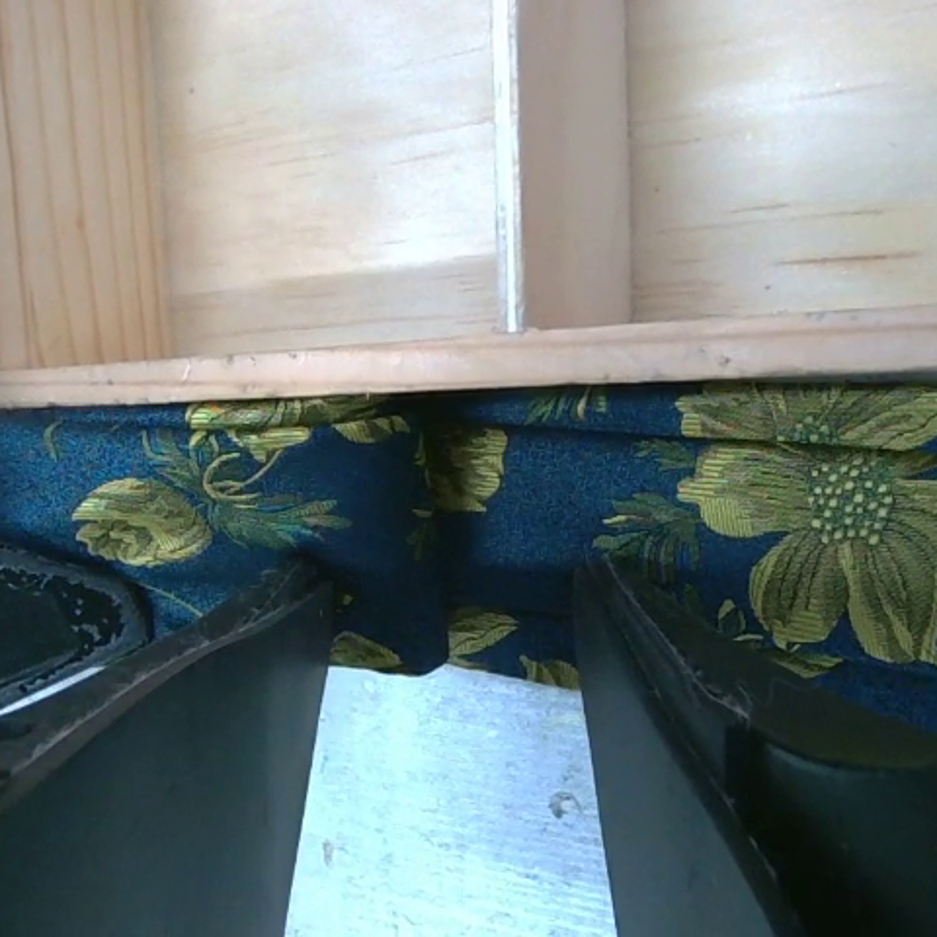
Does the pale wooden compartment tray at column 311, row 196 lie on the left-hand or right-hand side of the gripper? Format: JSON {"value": "left"}
